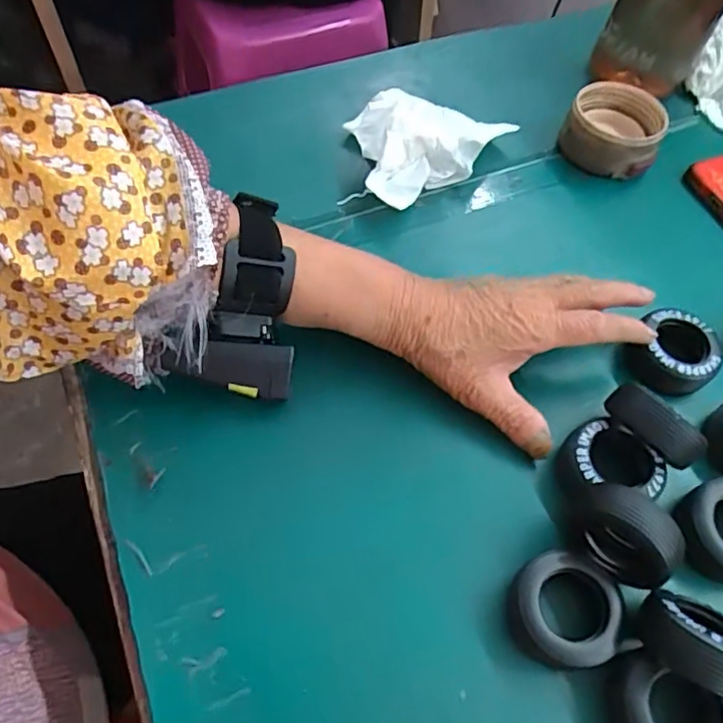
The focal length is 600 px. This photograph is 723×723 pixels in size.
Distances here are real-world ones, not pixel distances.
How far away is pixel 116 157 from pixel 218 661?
0.721 feet

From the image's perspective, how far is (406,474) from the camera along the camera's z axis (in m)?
0.33

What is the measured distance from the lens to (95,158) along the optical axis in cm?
23.3

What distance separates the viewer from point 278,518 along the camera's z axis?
0.999ft

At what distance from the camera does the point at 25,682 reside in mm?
297

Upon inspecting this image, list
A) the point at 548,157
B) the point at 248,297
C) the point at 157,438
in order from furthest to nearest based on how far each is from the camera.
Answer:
the point at 548,157 → the point at 157,438 → the point at 248,297

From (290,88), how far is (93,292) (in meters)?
0.28

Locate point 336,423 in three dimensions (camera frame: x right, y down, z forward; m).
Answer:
(-0.014, 0.034, 0.328)

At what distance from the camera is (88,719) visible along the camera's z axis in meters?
0.32

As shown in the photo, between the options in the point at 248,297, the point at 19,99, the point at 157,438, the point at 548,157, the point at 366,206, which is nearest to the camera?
the point at 19,99

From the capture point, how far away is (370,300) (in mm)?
313

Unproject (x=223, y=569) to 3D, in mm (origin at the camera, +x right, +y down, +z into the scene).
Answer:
(-66, 100, 287)

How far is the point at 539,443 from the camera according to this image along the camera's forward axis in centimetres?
32.3

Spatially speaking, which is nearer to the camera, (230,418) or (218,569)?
(218,569)

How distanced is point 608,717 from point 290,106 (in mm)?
423

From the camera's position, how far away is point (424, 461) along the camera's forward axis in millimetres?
330

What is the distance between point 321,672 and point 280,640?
2.3 centimetres

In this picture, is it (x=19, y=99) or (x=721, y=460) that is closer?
(x=19, y=99)

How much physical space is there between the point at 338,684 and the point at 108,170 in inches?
9.41

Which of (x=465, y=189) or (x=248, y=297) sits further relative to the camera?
(x=465, y=189)

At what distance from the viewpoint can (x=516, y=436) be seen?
0.32 m

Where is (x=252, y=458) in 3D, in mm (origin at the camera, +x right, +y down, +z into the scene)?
(-58, 51, 316)

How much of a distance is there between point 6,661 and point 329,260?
0.26 metres
